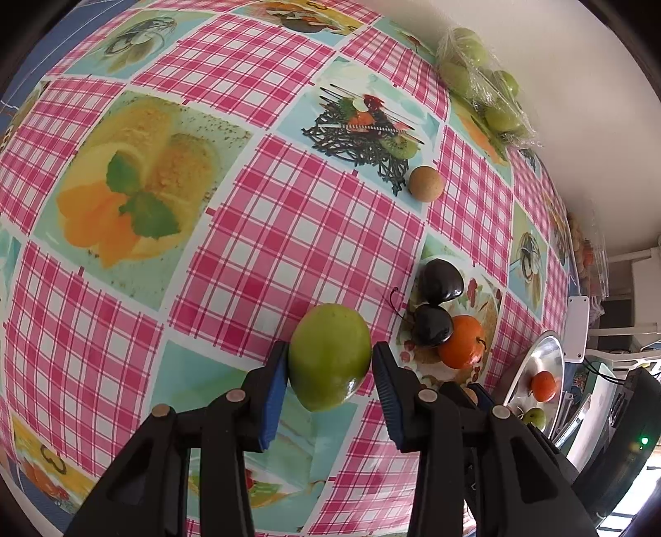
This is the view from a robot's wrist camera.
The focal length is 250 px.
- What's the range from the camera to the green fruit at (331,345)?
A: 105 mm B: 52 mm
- A
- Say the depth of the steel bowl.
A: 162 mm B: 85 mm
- A
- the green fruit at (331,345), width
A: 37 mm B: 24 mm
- A
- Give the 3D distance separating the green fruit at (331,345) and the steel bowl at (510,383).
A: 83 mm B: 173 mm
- B
